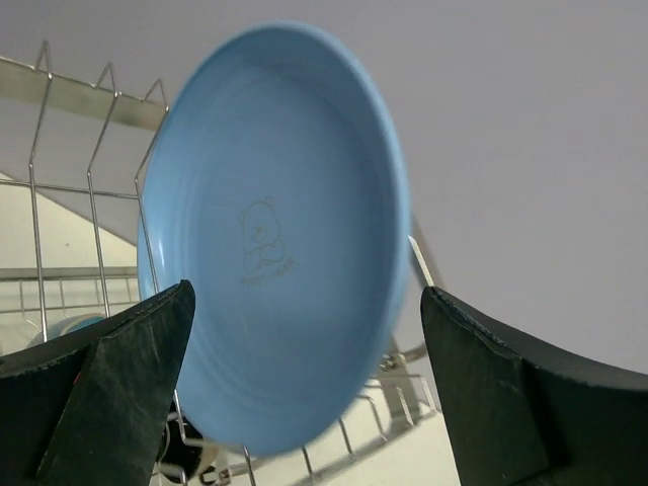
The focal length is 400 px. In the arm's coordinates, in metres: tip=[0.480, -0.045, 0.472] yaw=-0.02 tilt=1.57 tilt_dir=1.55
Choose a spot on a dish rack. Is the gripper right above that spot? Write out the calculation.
Dish rack: pixel (34, 85)
Going straight down, the gripper lands at: (306, 292)
Offset right in the picture ≈ -0.125 m
Offset up in the picture ≈ 0.120 m
Picture right, in the arm's axes = (cos(yaw), sin(yaw)) = (cos(-0.02), sin(-0.02)) = (1.000, -0.020)
Picture up, in the arm's axes = (-sin(yaw), cos(yaw)) = (0.020, 1.000)
Move = offset right * picture right + offset up * picture up = -0.125 * (1.000, -0.020) + 0.120 * (0.020, 1.000) = (-0.123, 0.122) m
Target = tip + move = (0.480, -0.045) + (-0.123, 0.122) = (0.357, 0.077) m
Distance to move = sqrt((-0.123)^2 + 0.122^2) = 0.173 m
Lined up (within 0.02 m)? 0.173 >= 0.02, so no
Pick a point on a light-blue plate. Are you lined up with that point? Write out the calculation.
Light-blue plate: pixel (275, 197)
Going straight down, the gripper lands at: (306, 292)
Offset right in the picture ≈ -0.006 m
Offset up in the picture ≈ 0.062 m
Picture right, in the arm's axes = (cos(yaw), sin(yaw)) = (cos(-0.02), sin(-0.02)) = (1.000, -0.020)
Picture up, in the arm's axes = (-sin(yaw), cos(yaw)) = (0.020, 1.000)
Move = offset right * picture right + offset up * picture up = -0.006 * (1.000, -0.020) + 0.062 * (0.020, 1.000) = (-0.005, 0.062) m
Target = tip + move = (0.480, -0.045) + (-0.005, 0.062) = (0.475, 0.017) m
Distance to move = sqrt((-0.005)^2 + 0.062^2) = 0.062 m
Lined up (within 0.02 m)? 0.062 >= 0.02, so no
